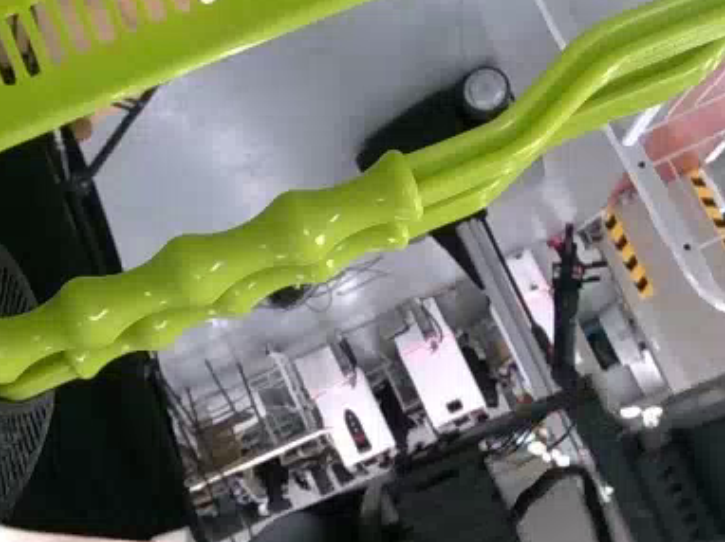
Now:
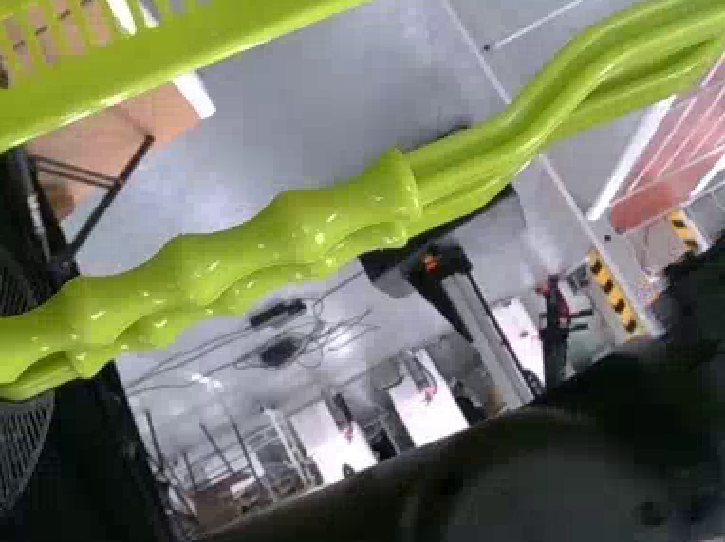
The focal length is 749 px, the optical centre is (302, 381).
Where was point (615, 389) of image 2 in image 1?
moved
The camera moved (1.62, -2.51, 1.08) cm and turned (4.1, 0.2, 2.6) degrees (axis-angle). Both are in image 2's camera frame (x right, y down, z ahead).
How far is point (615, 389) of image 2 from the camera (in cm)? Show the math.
Same point in image 1: it moved, so can't triangulate
Depth by eye: about 24.3 cm
